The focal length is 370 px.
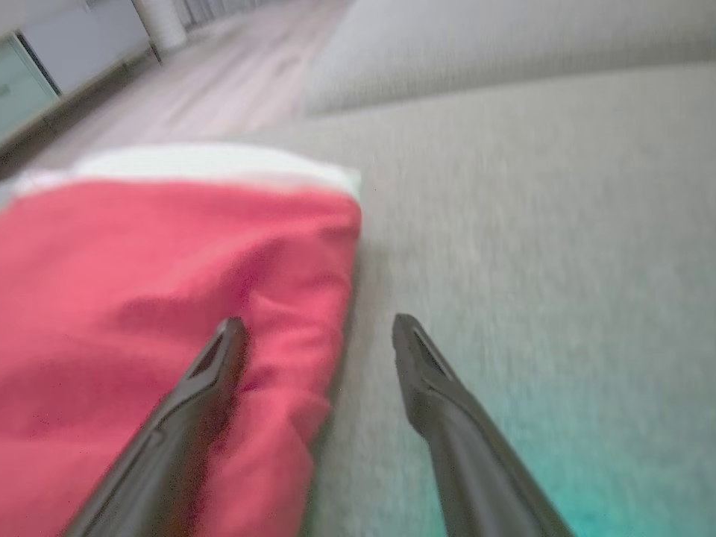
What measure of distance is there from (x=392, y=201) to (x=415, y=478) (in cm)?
11.5

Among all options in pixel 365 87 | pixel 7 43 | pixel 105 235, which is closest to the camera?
pixel 105 235

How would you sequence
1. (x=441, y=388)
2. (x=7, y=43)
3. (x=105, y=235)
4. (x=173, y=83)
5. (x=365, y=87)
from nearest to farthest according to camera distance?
(x=441, y=388) → (x=105, y=235) → (x=365, y=87) → (x=7, y=43) → (x=173, y=83)

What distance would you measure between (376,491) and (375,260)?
8.0cm

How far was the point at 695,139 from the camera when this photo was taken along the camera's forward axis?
0.166 m

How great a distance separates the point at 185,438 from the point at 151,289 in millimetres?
48

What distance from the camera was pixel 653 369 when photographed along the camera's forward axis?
0.099 m

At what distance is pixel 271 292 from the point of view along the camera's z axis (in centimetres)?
10.9

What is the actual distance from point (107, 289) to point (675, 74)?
0.297 metres

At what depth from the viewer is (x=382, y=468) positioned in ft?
0.298

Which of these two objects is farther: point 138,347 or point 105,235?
point 105,235

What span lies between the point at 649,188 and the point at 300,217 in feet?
0.421

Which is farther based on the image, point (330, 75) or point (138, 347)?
point (330, 75)

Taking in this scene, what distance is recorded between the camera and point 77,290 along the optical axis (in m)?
0.099

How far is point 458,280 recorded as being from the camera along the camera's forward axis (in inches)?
5.11

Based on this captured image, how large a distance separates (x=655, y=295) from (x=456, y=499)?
0.091 meters

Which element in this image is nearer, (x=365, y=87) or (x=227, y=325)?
(x=227, y=325)

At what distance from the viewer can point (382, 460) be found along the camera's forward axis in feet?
0.303

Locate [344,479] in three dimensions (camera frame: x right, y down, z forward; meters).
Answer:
(-0.003, 0.054, 0.090)

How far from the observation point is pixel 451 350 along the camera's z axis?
0.363 feet

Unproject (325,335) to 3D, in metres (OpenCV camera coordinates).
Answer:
(-0.009, 0.019, 0.102)

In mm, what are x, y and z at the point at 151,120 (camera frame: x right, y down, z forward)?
(-953, -687, 1639)

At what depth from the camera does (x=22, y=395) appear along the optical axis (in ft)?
0.282
